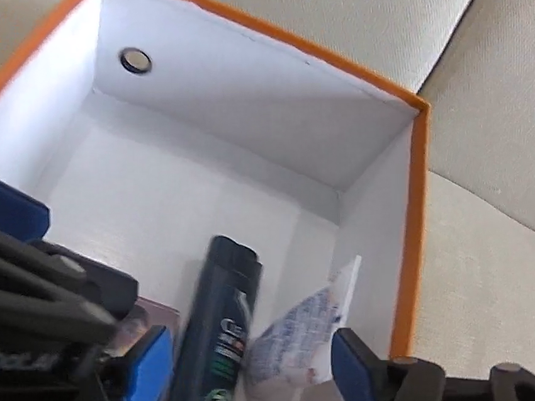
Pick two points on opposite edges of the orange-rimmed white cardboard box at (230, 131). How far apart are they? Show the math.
Physical span ≈ 18.0 cm
Edge pixels: (151, 298), (280, 29)
Apparent span = sqrt((280 - 151)^2 + (298 - 29)^2) = 298 px
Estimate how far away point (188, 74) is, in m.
0.296
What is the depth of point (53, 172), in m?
0.298
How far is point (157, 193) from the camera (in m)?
0.316
